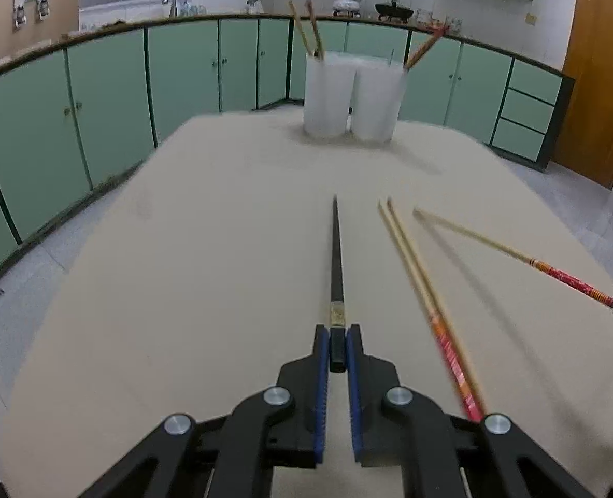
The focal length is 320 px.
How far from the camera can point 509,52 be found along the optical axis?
151.6 centimetres

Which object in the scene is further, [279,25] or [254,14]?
[279,25]

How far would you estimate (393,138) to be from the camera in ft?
1.632

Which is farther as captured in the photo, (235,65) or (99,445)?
(235,65)

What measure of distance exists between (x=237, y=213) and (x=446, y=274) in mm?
201

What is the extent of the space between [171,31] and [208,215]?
1578 mm

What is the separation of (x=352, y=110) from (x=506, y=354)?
0.406m

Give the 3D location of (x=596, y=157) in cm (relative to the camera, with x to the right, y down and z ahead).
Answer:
(259.7, -87.4, 189.9)

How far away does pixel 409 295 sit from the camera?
0.231 meters

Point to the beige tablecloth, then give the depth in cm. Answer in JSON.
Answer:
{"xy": [211, 240], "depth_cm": 27.3}

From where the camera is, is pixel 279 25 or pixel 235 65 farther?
pixel 279 25

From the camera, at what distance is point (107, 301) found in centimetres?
21.4

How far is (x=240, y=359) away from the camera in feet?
0.613

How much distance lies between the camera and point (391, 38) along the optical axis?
186.9cm

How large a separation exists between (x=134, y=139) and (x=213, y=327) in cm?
157.2

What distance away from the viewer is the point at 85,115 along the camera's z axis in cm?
107.4

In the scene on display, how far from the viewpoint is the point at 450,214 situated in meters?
0.324

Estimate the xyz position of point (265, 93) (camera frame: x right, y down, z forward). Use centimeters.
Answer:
(-33.9, -119.5, 223.5)

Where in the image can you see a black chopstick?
(336,261)
